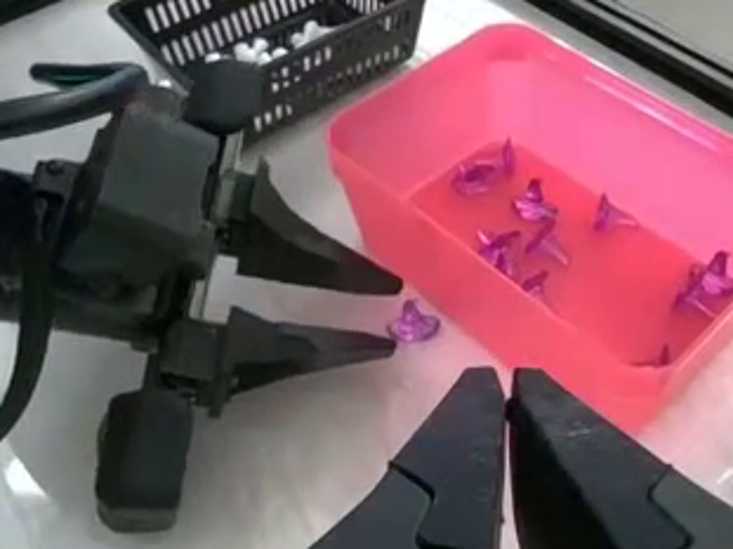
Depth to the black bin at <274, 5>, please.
49.4 centimetres, roughly.
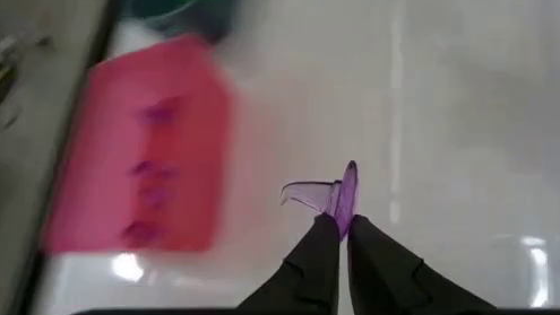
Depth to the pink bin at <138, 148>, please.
38.8 centimetres, roughly.
